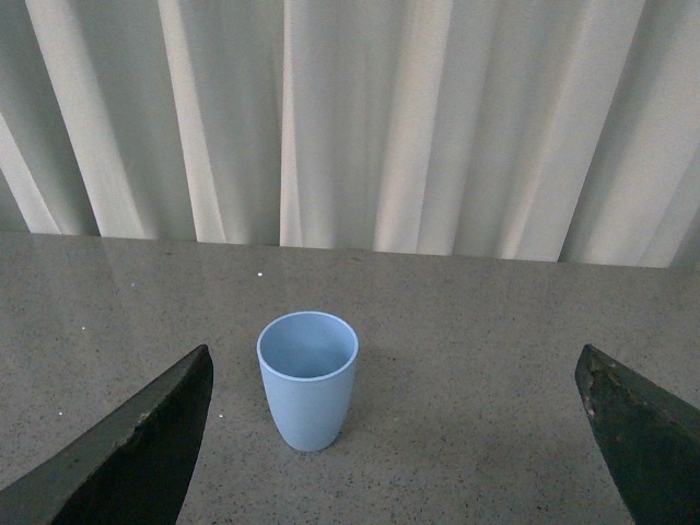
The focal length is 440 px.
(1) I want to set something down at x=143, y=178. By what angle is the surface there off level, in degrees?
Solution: 84
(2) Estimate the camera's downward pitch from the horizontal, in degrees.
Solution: 31
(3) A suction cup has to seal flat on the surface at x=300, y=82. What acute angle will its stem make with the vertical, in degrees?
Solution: 82
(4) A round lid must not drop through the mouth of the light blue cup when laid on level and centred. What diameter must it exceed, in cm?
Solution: 7.7
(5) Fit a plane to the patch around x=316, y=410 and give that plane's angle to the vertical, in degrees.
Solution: 8
